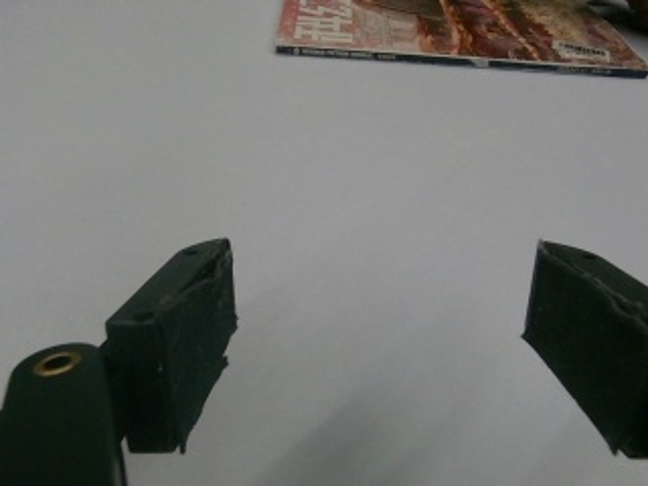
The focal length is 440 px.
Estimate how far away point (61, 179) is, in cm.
19.8
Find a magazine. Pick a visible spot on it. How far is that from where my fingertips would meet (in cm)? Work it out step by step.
Where the fingertips would meet: at (375, 272), depth: about 11.4 cm
Magazine: at (456, 35), depth: about 32.0 cm
Forward = object depth - fingertip depth = 32.0 - 11.4 = 20.6 cm
Right of the fingertips: about 7.7 cm
Down from the fingertips: about -16.0 cm
Total distance = sqrt(forward^2 + right^2 + down^2) = sqrt(20.6^2 + 7.7^2 + (-16.0)^2) = 27.2 cm
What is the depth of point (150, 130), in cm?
22.7
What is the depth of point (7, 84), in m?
0.249
